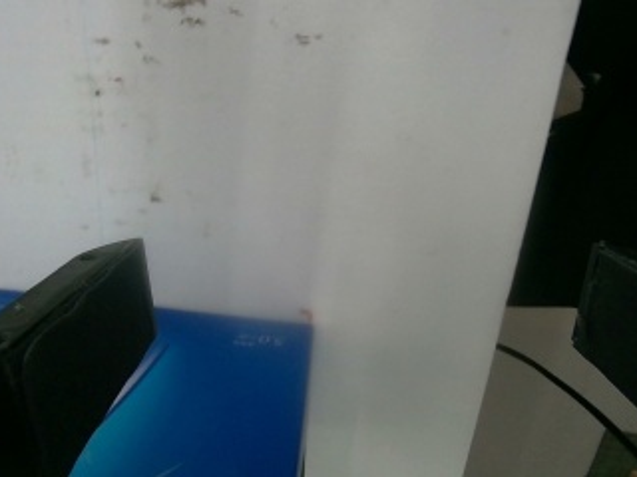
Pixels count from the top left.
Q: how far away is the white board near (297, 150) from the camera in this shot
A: It's 28.6 cm away.
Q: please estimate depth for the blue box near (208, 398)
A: Looks like 23.8 cm.
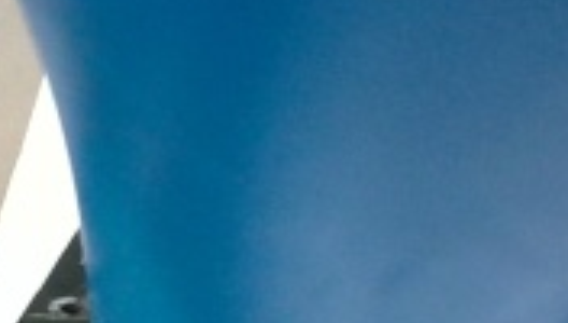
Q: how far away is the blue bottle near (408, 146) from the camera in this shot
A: It's 4.5 cm away.
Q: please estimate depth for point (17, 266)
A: Looks like 23.2 cm.
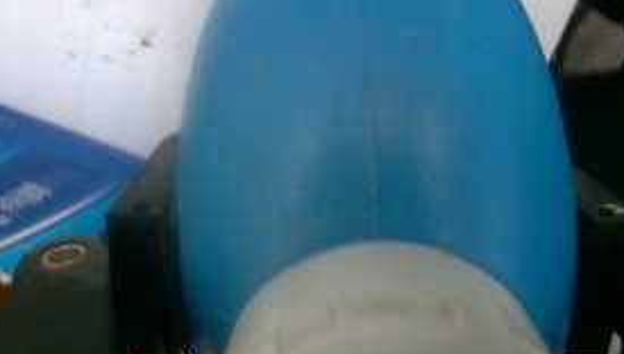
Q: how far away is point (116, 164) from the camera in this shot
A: It's 34.1 cm away.
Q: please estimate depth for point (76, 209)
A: Looks like 27.4 cm.
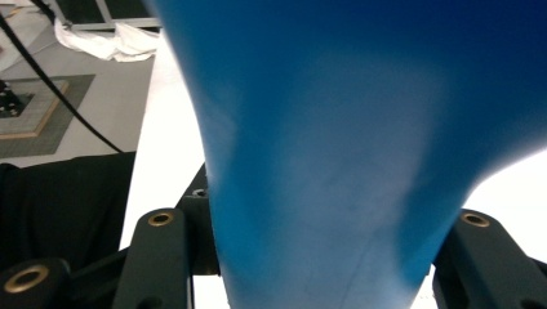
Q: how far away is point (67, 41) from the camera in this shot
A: It's 181.7 cm away.
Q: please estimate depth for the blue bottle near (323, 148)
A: Looks like 4.6 cm.
